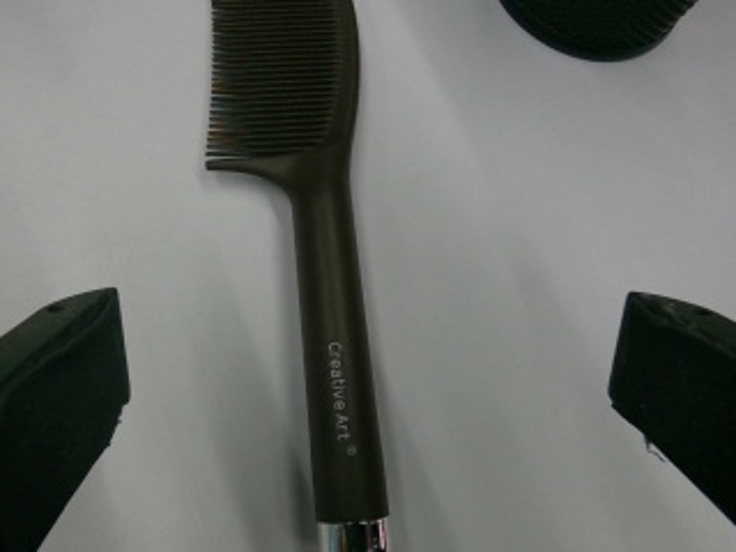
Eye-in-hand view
[INFO] depth of the comb @ (327, 286) (cm): 14.0
[INFO] depth of point (603, 525) (cm): 15.3
[INFO] depth of point (300, 454) (cm): 14.2
[INFO] depth of point (619, 24) (cm): 18.9
[INFO] depth of point (249, 58) (cm): 17.3
[INFO] depth of point (477, 155) (cm): 18.2
[INFO] camera range to point (718, 385) (cm): 7.4
[INFO] range to point (166, 488) (cm): 13.2
